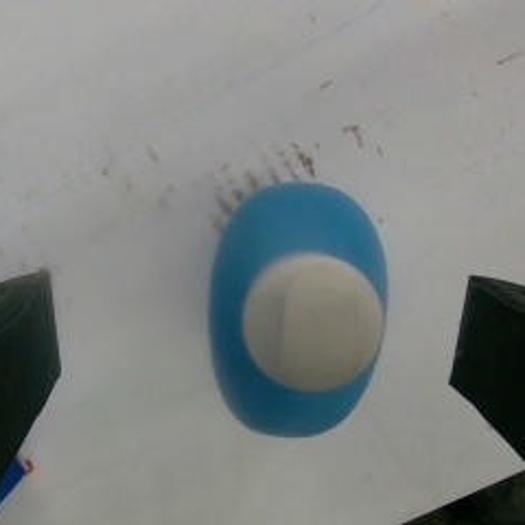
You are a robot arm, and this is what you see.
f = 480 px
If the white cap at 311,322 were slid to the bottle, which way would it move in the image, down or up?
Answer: Up
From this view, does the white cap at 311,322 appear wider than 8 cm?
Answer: No
